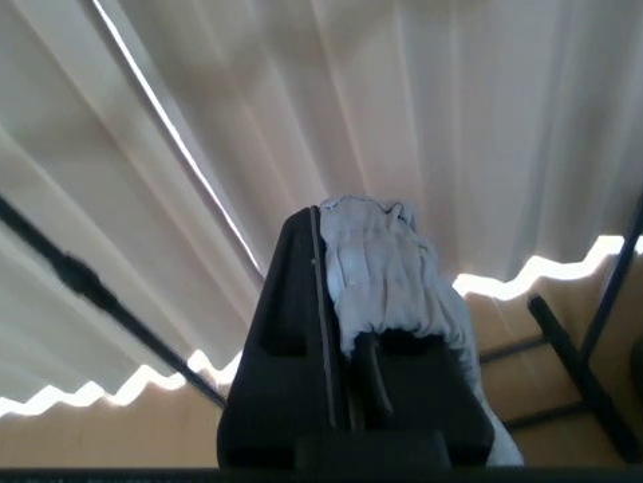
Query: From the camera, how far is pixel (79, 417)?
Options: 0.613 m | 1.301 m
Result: 1.301 m
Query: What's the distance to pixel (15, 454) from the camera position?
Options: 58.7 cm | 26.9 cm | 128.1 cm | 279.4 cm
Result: 128.1 cm
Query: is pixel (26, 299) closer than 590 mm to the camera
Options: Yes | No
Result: No
